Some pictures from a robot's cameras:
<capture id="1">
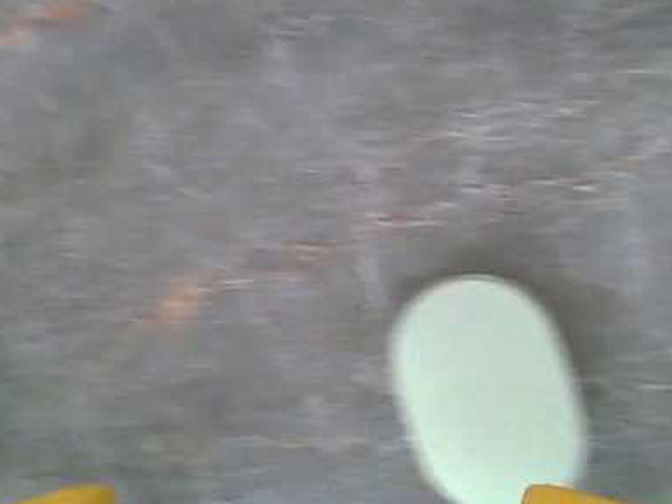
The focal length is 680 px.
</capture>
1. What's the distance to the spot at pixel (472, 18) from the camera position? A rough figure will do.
181 mm.
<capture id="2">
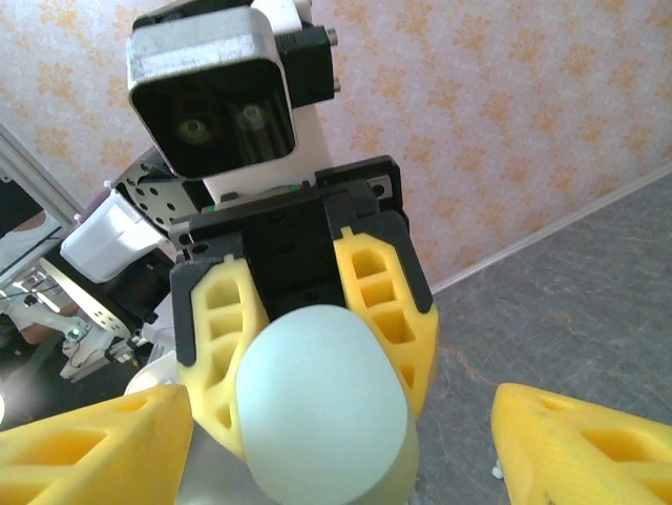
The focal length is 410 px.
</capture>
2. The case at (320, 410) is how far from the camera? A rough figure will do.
94 mm.
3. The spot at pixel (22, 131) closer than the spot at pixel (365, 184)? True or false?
False.
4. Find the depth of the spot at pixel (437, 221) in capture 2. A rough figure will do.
768 mm.
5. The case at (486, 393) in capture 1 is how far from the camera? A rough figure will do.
163 mm.
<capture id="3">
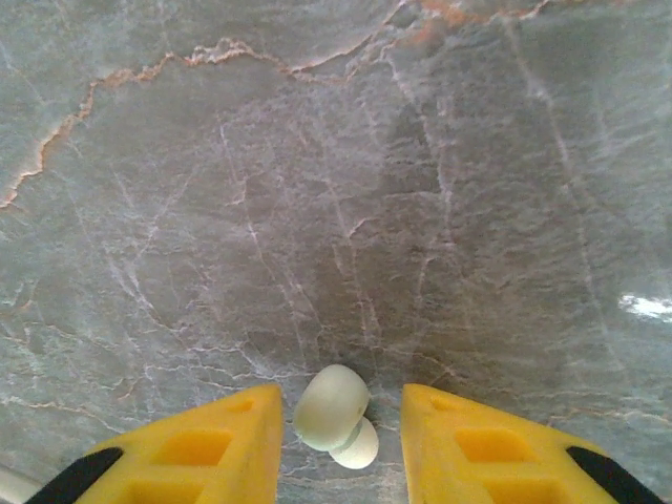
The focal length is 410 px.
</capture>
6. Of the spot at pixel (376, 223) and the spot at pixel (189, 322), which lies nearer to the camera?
The spot at pixel (376, 223).
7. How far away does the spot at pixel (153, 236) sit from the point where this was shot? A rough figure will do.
105 mm.
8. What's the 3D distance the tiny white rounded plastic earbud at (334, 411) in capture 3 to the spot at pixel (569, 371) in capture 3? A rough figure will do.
49 mm.
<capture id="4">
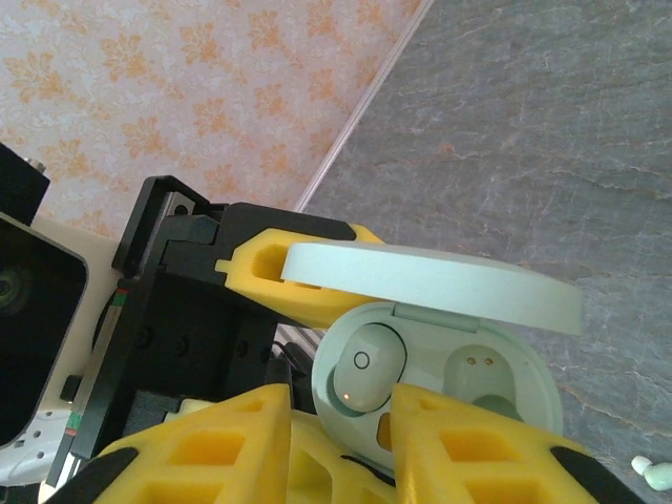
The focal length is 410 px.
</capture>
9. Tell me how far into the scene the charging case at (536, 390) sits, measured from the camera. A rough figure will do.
85 mm.
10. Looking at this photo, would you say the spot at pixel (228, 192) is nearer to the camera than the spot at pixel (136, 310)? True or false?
False.
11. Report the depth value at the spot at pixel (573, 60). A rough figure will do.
432 mm.
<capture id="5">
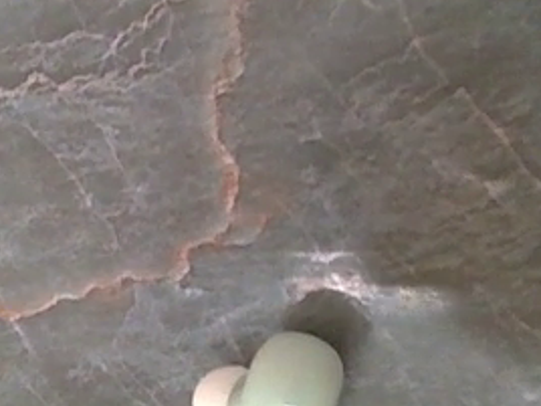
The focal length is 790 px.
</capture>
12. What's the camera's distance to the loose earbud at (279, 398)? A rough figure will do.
115 mm.
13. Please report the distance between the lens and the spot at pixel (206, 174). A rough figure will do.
120 mm.
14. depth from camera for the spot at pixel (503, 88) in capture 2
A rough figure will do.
665 mm.
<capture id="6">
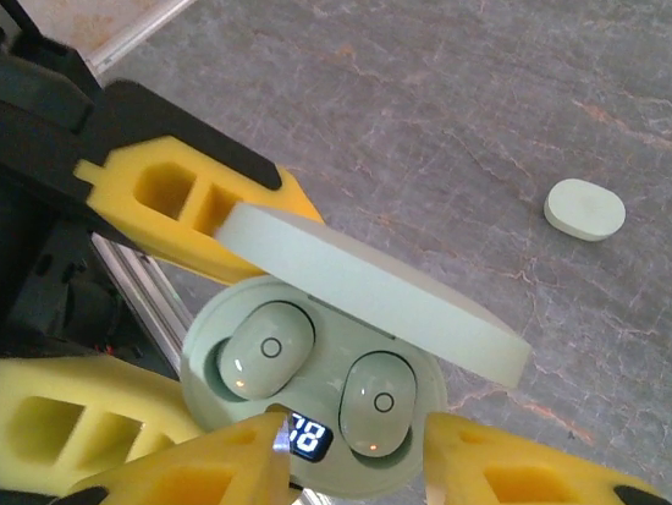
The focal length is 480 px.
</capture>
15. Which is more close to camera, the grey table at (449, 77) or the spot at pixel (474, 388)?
The spot at pixel (474, 388).
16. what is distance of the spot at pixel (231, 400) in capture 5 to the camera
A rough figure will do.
123 mm.
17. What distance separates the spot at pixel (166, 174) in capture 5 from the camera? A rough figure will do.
123 mm.
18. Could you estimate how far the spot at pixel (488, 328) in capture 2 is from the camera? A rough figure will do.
615 mm.
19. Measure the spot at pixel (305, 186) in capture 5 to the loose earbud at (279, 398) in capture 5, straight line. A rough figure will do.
31 mm.
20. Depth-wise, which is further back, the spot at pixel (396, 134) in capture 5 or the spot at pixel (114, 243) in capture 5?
The spot at pixel (114, 243) in capture 5.
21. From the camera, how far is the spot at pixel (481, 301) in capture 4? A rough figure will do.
63 mm.
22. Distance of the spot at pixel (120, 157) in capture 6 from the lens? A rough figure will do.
93 mm.
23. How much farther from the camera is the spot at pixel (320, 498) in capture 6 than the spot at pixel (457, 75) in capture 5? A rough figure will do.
273 mm.
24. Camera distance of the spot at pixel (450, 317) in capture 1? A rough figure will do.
164 mm.
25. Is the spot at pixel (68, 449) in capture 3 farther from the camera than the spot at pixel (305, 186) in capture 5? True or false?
True.
